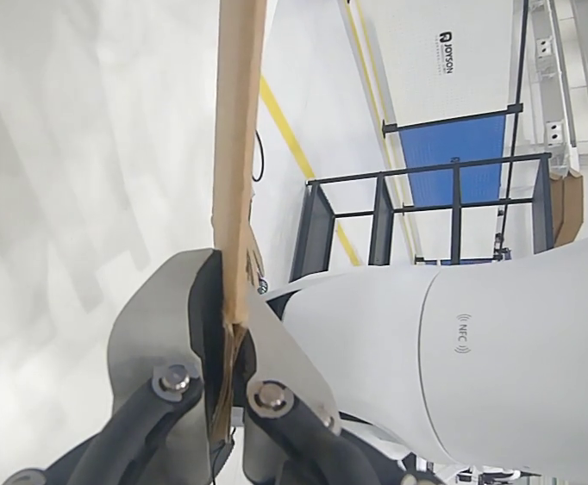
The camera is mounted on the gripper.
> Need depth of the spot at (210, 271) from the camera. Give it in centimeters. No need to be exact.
The spot at (210, 271) sits about 12 centimeters away.
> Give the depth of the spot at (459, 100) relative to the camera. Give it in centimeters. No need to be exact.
367 centimeters, roughly.
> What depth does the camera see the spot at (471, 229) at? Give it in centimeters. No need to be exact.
About 403 centimeters from the camera.
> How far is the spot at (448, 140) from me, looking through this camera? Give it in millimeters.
I'd say 3891 millimeters.
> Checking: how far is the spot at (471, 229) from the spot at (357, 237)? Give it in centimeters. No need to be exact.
About 147 centimeters, straight-line.
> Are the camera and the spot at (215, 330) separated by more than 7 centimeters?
Yes.
